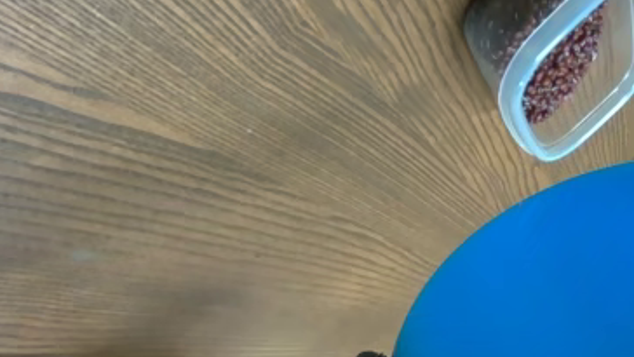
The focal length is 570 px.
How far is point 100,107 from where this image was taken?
0.936ft

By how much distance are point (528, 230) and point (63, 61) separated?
235 millimetres

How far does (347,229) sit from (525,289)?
41.7 cm

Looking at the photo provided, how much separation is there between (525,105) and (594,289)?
1.153 feet

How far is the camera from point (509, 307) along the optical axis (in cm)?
6.9

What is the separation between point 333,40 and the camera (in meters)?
0.326

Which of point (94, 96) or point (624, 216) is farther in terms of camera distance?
point (94, 96)

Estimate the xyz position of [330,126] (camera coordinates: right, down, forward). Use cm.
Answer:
(1.0, -3.4, 37.9)

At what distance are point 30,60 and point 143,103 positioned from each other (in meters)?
0.054

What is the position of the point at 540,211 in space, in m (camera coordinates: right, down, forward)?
(0.033, 0.005, 0.080)

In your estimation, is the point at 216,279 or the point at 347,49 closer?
the point at 347,49

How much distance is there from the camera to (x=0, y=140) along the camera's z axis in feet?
0.897

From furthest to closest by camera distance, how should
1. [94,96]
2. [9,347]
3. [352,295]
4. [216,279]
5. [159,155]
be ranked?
1. [352,295]
2. [216,279]
3. [9,347]
4. [159,155]
5. [94,96]

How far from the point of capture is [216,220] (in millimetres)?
389

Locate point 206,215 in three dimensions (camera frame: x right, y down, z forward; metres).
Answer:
(-0.069, 0.024, 0.381)

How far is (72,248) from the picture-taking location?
342 mm

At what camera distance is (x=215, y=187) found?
1.200ft

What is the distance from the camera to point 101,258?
36.0cm

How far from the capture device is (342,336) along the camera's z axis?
2.148 ft

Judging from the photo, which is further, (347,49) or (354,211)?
(354,211)

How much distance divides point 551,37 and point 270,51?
0.508ft

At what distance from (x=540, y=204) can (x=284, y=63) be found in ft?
0.834

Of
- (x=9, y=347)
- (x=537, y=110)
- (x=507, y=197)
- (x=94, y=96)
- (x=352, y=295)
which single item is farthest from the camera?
(x=507, y=197)
